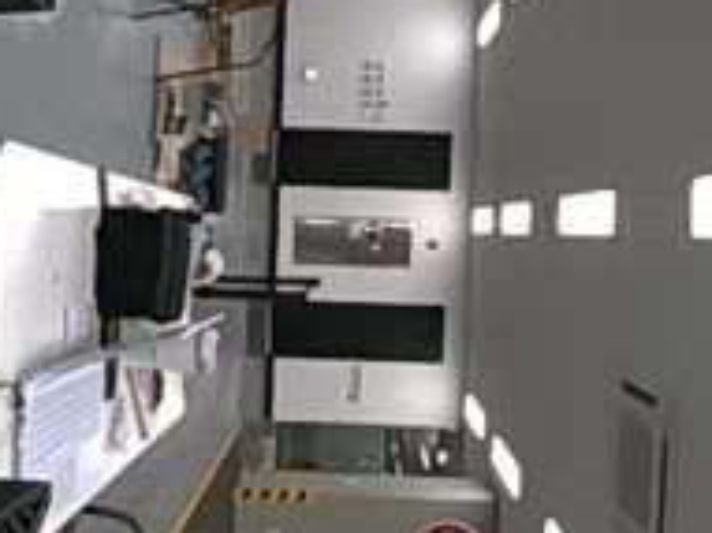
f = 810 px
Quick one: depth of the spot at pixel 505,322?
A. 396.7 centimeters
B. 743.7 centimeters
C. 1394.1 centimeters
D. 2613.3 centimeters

B.

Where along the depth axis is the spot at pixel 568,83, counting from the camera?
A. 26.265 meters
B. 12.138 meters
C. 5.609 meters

C.

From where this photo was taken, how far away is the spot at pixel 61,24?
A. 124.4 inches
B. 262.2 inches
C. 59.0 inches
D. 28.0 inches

A.

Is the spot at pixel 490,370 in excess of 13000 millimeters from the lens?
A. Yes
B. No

B.

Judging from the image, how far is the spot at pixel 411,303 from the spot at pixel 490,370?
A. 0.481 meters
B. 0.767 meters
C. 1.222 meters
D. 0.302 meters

C.

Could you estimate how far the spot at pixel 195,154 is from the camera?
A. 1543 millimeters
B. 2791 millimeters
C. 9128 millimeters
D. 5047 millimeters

D.

